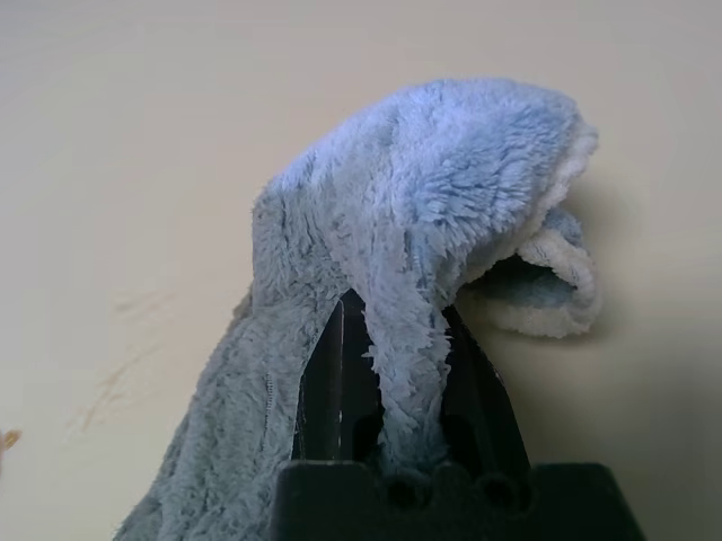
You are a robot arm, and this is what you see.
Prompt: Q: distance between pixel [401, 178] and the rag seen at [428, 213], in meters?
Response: About 0.012 m apart.

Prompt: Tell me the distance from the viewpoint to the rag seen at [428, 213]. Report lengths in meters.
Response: 0.094 m or so.

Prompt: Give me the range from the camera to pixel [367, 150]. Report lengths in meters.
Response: 0.112 m from the camera.

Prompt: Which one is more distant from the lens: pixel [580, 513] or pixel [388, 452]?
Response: It would be pixel [388, 452].

